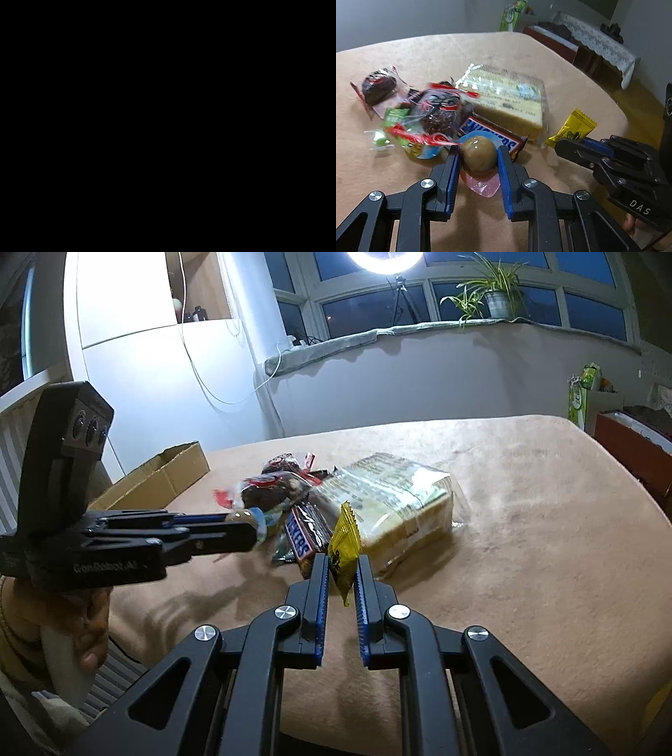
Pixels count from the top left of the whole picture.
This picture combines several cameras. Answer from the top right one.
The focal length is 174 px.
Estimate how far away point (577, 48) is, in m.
0.814
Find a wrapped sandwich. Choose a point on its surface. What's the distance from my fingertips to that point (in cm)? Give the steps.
Where the fingertips would meet: at (478, 151), depth ≈ 13.1 cm
Wrapped sandwich: at (511, 98), depth ≈ 19.8 cm
Forward = object depth - fingertip depth = 19.8 - 13.1 = 6.7 cm
Right of the fingertips ≈ 3.7 cm
Down from the fingertips ≈ -4.3 cm
Total distance = sqrt(forward^2 + right^2 + down^2) = sqrt(6.7^2 + 3.7^2 + (-4.3)^2) = 8.8 cm
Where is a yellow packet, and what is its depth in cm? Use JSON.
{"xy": [576, 128], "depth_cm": 13.9}
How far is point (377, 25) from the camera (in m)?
0.596
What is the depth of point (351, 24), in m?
0.518
